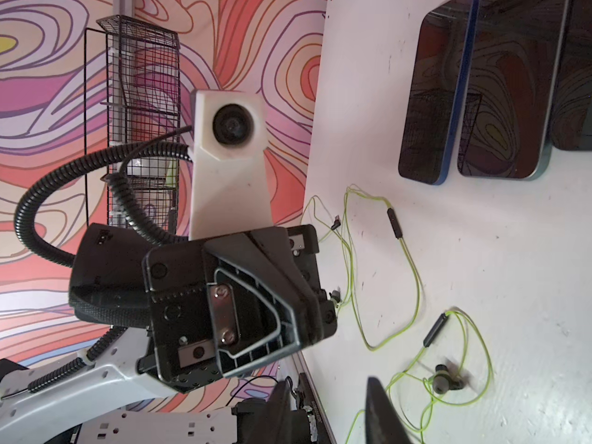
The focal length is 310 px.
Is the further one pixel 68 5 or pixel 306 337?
pixel 68 5

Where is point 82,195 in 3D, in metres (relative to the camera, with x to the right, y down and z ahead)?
(-0.414, -0.049, 0.662)

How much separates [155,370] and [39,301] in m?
0.55

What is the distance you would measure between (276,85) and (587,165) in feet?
2.08

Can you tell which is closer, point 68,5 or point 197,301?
point 197,301

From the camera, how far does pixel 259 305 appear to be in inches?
6.53

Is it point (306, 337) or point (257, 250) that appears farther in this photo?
point (257, 250)

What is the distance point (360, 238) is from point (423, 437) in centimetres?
22.7

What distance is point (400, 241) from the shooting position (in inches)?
13.20

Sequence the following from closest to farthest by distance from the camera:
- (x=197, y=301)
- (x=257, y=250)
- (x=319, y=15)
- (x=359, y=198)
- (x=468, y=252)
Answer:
(x=257, y=250) → (x=197, y=301) → (x=468, y=252) → (x=359, y=198) → (x=319, y=15)

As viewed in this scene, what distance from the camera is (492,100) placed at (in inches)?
8.52

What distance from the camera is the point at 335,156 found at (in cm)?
54.2

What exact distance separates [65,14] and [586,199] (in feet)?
2.52

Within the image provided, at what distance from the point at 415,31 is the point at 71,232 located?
702 mm

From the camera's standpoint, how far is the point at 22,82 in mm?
592

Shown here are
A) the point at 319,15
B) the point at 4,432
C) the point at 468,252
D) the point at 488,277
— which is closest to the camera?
the point at 488,277

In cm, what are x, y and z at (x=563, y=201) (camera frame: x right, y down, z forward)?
(16.1, -1.1, 17.0)

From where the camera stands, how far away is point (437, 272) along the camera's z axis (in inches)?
10.78

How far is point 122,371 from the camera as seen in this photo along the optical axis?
0.29m

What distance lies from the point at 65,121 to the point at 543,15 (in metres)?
0.73

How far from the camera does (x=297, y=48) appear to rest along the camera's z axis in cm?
69.5

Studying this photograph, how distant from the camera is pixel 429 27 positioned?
293 mm

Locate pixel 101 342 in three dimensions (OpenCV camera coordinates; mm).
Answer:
(-178, 104, 313)
